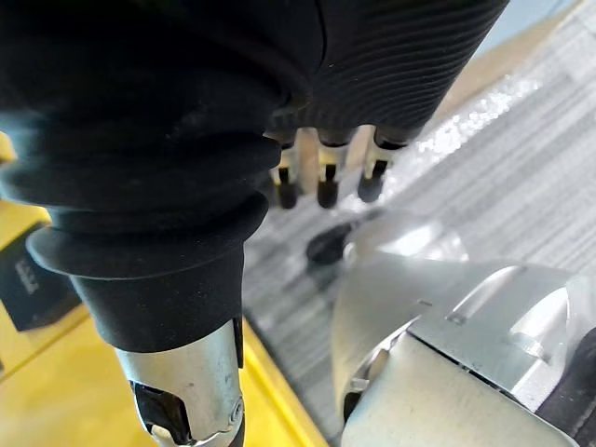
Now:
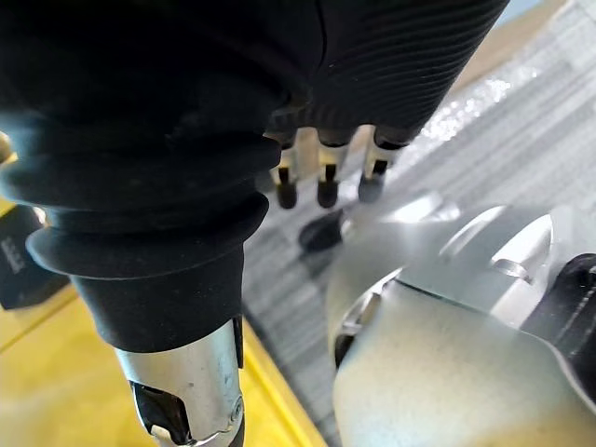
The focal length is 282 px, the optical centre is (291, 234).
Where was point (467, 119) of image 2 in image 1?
[470, 132]
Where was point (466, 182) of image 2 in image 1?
[471, 193]
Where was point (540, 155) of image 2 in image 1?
[544, 165]
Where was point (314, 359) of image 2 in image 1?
[323, 376]
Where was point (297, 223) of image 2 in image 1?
[304, 237]
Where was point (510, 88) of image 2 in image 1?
[512, 101]
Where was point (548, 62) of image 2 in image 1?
[549, 75]
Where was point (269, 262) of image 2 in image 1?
[277, 276]
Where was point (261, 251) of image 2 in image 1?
[268, 265]
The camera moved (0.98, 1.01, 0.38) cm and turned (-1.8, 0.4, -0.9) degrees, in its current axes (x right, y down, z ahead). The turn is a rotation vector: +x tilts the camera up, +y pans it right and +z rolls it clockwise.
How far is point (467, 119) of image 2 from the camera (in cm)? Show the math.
Match in image 1: (470, 132)
Lens distortion: small
Without the rotation = (470, 132) rotated by (1.8, -0.4, 0.9) degrees = (471, 125)
Shift in y = 125 - 119 = 6 px, too small to triangulate
Depth by eye ≈ 56.2 cm
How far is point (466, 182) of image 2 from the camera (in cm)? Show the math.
Match in image 1: (471, 193)
Lens distortion: small
Without the rotation = (471, 193) rotated by (1.8, -0.4, 0.9) degrees = (470, 187)
Shift in y = 187 - 182 = 5 px, too small to triangulate
Depth by eye ≈ 56.4 cm
